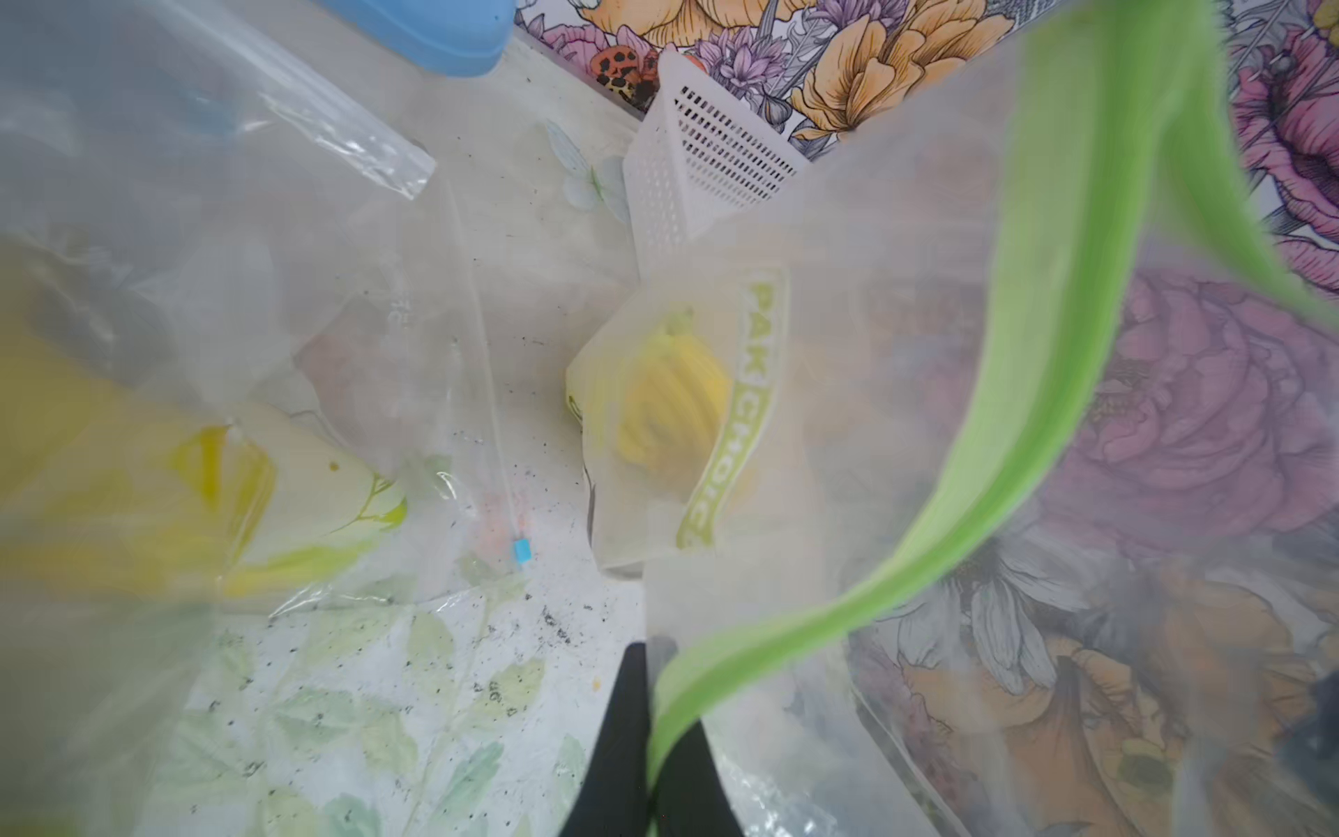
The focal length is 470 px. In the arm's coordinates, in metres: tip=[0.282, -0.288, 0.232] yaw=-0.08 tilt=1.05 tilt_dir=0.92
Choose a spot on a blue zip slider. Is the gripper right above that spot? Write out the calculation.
Blue zip slider: pixel (521, 552)
Where the gripper would land: (365, 620)
Offset right in the picture ~ 0.088 m
Offset up in the picture ~ 0.037 m
Picture right, in the arm's axes = (cos(yaw), sin(yaw)) = (cos(-0.08), sin(-0.08)) = (0.997, -0.080)
Picture up, in the arm's axes = (-sin(yaw), cos(yaw)) = (0.080, 0.997)
Move = offset right * picture right + offset up * picture up = 0.088 * (0.997, -0.080) + 0.037 * (0.080, 0.997) = (0.091, 0.030) m
Goal = tip + move = (0.282, -0.288) + (0.091, 0.030) = (0.373, -0.258) m
Length of the move = sqrt(0.091**2 + 0.030**2) = 0.096 m
Lined up (within 0.02 m)? 0.096 >= 0.02, so no
